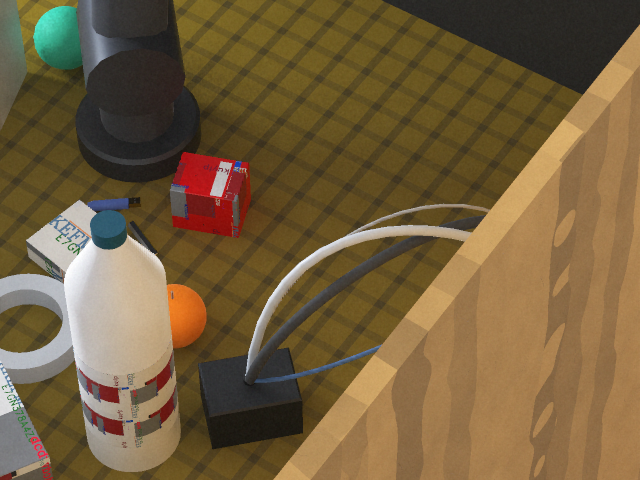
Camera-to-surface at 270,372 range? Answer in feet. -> 7.3 feet.
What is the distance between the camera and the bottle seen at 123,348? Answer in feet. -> 6.8 feet.
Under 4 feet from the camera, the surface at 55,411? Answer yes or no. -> No.
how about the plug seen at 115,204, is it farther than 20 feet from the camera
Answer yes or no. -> No.
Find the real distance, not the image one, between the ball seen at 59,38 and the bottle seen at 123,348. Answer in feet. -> 1.7 feet.
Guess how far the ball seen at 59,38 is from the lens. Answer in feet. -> 8.2 feet.
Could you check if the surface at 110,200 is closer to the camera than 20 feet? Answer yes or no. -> Yes.
